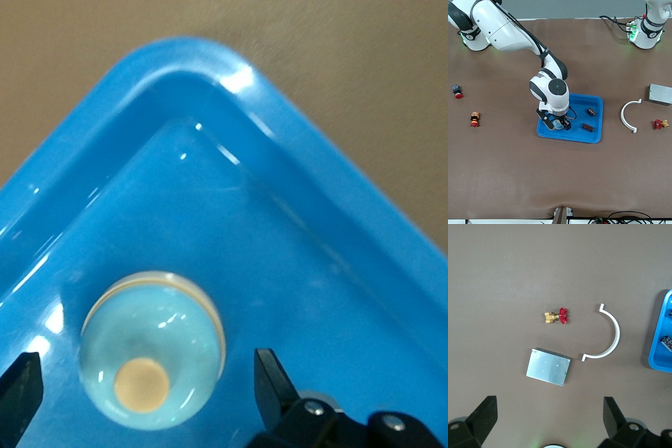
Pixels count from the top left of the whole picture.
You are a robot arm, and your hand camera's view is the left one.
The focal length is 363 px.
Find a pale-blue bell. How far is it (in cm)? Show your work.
Location: (151, 351)
Edges: (152, 271), (152, 429)
Apparent size = 429 − 271 = 158 px
True size ≈ 6.4 cm
Distance = focal length × true size / apparent size = 363 × 6.4 / 158 = 14.7 cm
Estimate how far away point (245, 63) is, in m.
0.133
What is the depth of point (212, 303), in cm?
16.5
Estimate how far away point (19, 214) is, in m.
0.139
